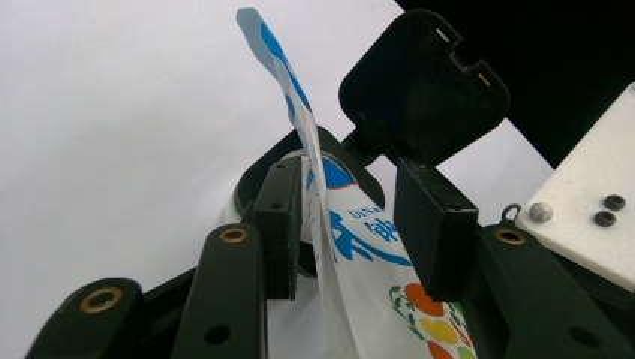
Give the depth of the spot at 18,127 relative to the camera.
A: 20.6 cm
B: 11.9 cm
A
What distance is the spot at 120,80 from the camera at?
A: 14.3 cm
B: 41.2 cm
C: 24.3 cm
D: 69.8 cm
C
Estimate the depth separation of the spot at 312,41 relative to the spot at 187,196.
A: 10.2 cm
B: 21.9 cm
A
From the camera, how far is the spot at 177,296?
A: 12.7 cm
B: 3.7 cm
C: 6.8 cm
C
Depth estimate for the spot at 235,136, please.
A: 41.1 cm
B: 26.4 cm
B
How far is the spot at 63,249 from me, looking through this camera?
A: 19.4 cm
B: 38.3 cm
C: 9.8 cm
A
